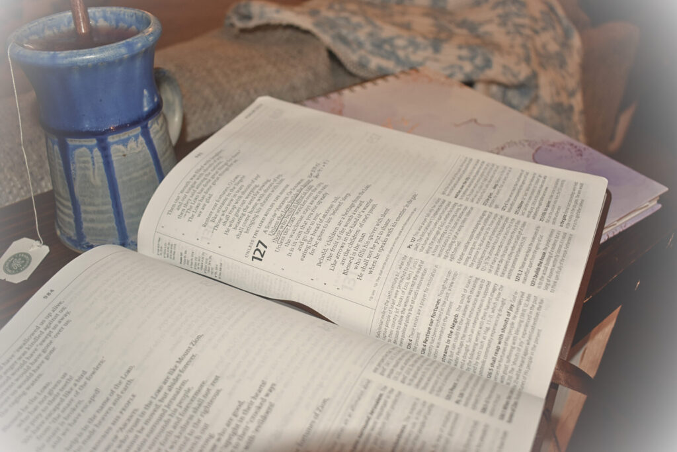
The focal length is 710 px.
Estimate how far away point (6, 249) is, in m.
0.381
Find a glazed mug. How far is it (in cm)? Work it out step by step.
Pixel: (102, 123)
Endpoints: (91, 9), (114, 243)
Size in pixels = √((114 − 91)² + (243 − 9)²) = 235 px
Physical size ≈ 11.8 cm
Distance from the camera = focal length × physical size ÷ size in pixels = 710 × 11.8 ÷ 235 = 35.7 cm
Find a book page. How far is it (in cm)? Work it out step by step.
Pixel: (386, 233)
Endpoints: (166, 179), (579, 284)
Size in pixels = √((579 − 166)² + (284 − 179)²) = 426 px
Physical size ≈ 21.2 cm
Distance from the camera = focal length × physical size ÷ size in pixels = 710 × 21.2 ÷ 426 = 35.3 cm
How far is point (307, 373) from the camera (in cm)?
29.7
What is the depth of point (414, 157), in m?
0.406
